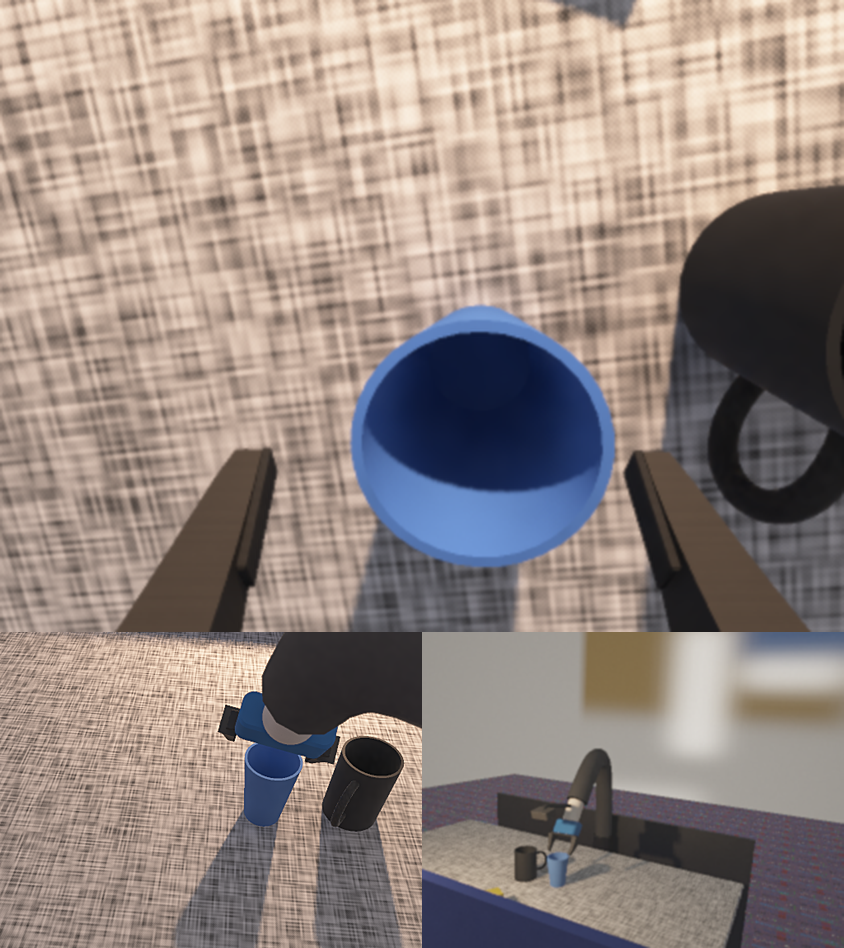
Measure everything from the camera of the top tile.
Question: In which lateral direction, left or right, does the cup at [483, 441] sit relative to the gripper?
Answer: Right.

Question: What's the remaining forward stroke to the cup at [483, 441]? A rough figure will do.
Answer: Around 5 centimeters.

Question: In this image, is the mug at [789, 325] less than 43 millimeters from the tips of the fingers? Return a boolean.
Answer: False

